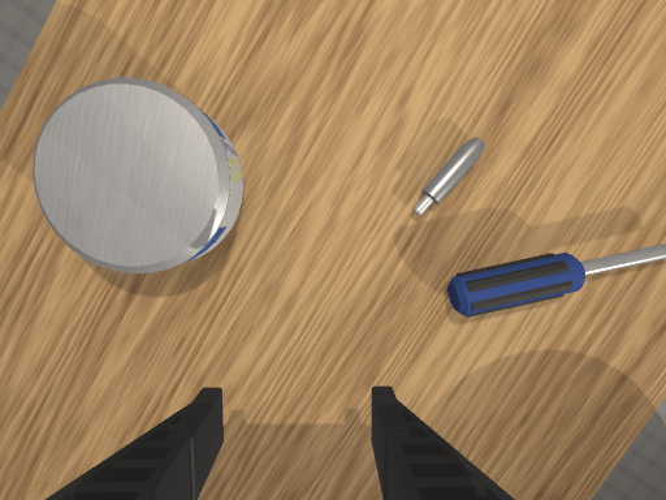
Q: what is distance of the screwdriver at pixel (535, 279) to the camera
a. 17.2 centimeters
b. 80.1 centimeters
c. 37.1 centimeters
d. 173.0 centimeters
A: a
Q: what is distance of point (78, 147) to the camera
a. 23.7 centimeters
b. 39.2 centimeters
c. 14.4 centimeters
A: c
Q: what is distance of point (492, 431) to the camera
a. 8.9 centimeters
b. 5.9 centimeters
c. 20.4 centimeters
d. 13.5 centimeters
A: c
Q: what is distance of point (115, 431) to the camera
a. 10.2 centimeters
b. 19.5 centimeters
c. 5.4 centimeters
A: b
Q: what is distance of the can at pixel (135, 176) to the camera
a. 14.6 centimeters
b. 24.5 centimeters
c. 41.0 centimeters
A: a
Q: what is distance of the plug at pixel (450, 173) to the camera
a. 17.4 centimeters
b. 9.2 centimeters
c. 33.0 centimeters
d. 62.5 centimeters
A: a
